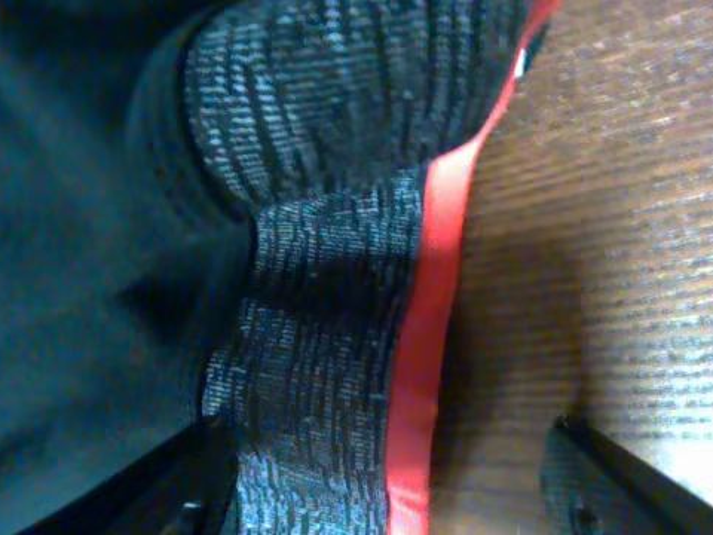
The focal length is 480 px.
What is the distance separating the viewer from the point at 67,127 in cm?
14.3

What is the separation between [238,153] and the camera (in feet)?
0.362

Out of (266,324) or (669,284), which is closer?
(669,284)

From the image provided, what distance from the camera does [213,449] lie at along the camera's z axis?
3.63 inches

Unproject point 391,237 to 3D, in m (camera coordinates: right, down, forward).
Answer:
(0.008, -0.007, 0.106)

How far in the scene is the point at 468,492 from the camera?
104 mm

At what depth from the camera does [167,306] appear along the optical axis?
139 millimetres

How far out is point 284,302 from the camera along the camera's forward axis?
4.51 inches

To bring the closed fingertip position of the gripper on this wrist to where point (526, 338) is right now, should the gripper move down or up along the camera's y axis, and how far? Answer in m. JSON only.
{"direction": "up", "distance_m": 0.020}

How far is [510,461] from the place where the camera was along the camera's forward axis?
0.100 meters

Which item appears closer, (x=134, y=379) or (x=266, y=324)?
(x=266, y=324)

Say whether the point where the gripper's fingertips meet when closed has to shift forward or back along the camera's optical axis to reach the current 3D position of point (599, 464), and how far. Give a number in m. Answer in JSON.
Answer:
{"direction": "back", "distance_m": 0.024}

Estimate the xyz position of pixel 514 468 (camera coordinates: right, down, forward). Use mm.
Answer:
(34, 43, 100)

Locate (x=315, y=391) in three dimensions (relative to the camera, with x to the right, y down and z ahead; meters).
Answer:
(-0.009, 0.027, 0.105)

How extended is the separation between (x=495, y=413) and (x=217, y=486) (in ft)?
0.189

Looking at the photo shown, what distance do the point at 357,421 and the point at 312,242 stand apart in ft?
0.138

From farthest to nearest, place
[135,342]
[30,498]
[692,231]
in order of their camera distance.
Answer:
1. [30,498]
2. [135,342]
3. [692,231]

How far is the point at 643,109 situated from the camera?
87 mm

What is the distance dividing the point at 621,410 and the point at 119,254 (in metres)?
0.135

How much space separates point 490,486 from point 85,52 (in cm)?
15.5

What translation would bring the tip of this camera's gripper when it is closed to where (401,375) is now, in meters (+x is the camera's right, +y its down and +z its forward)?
(0.004, -0.013, 0.004)

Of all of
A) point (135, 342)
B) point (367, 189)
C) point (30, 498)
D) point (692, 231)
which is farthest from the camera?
point (30, 498)

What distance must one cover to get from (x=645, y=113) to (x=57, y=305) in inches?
6.61

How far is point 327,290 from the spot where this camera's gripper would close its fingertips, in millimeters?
35

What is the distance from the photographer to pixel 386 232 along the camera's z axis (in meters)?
0.107

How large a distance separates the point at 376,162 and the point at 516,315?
0.044m

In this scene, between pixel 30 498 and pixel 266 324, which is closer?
pixel 266 324
